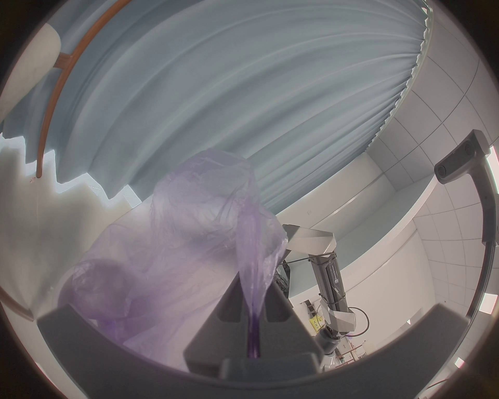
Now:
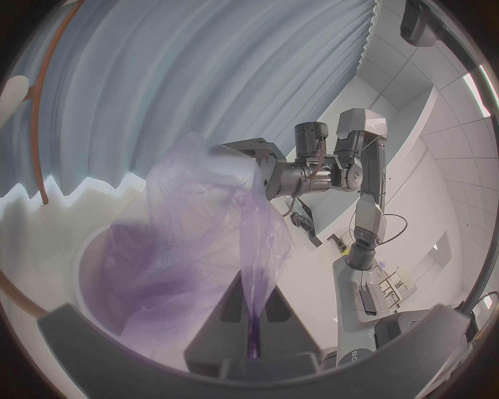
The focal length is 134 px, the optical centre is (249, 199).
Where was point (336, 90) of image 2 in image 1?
[342, 163]
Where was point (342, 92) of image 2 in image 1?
[348, 165]
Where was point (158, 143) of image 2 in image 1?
[166, 173]
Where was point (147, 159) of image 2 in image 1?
[150, 182]
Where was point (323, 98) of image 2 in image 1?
[329, 168]
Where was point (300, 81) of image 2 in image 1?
[314, 153]
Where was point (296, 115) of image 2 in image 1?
[300, 180]
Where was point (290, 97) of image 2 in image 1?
[300, 164]
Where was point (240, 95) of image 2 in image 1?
[257, 152]
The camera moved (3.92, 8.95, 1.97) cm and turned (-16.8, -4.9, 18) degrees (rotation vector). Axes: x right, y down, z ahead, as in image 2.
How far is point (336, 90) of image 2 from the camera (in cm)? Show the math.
Same point in image 1: (342, 163)
Lens distortion: too large to triangulate
Depth ~ 145.4 cm
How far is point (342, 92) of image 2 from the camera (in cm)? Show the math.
Same point in image 1: (348, 165)
Lens distortion: too large to triangulate
Depth ~ 163.2 cm
